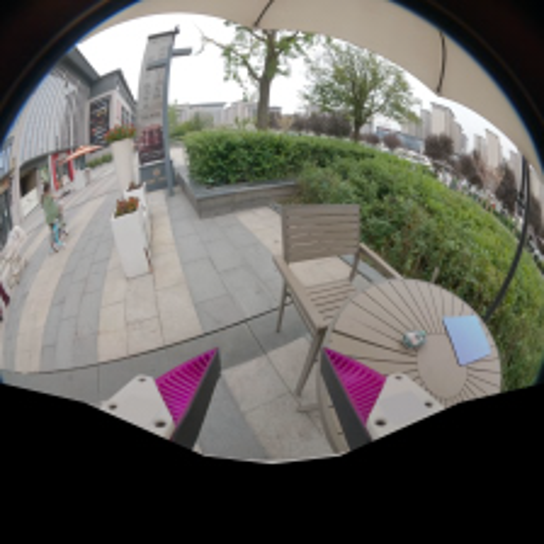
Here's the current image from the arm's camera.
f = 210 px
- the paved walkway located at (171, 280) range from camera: 5.9 feet
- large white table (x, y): Not in the image
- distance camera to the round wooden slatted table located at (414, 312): 2.0 feet
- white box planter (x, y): (129, 236)
